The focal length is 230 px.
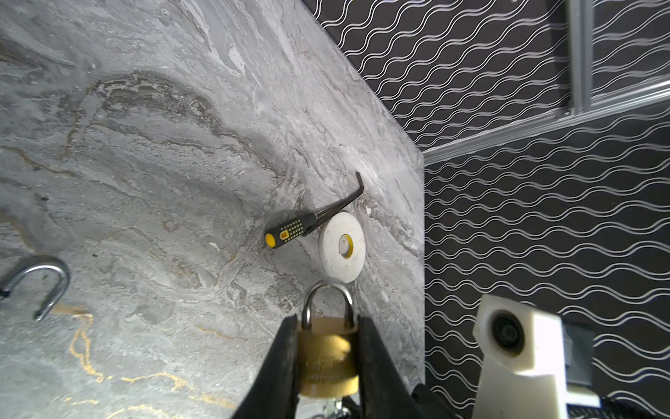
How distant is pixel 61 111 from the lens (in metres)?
0.20

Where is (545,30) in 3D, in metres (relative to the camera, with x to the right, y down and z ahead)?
(0.450, -0.321, 0.486)

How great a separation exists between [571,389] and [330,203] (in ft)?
1.14

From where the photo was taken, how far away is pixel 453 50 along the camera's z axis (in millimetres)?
551

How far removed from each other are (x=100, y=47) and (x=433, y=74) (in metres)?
0.64

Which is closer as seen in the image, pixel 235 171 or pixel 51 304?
pixel 51 304

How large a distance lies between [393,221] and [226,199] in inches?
16.69

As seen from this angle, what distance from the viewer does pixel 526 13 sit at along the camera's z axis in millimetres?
470

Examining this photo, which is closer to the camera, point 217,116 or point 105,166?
point 105,166

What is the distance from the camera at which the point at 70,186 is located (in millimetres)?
199

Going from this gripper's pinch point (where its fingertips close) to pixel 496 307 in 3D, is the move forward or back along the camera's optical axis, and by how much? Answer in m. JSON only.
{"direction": "forward", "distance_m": 0.041}

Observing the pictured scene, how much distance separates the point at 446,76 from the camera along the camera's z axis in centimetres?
60.5

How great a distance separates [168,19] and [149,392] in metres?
0.37

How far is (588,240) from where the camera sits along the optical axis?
502 mm

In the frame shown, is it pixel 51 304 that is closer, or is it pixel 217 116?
pixel 51 304

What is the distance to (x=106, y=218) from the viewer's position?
0.697ft

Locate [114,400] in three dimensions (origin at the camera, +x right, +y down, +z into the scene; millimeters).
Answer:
(-182, 162, 198)

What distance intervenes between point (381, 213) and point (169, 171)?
0.43 metres

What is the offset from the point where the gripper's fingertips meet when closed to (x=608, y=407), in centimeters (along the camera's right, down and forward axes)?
(14.8, 5.3, 3.0)

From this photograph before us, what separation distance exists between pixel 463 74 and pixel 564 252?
451mm

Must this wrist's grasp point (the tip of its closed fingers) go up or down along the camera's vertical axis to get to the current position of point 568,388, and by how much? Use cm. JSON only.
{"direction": "down", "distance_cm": 3.9}

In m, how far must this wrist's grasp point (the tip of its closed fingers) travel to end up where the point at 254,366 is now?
0.26

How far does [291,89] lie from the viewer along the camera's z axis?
0.41 m

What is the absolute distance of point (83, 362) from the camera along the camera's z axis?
190 millimetres

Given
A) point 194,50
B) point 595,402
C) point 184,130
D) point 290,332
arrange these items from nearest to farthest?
point 290,332, point 595,402, point 184,130, point 194,50

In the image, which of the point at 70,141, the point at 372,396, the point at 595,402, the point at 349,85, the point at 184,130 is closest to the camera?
the point at 372,396

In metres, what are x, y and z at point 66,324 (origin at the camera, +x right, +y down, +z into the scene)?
(-0.209, 0.096, 0.186)
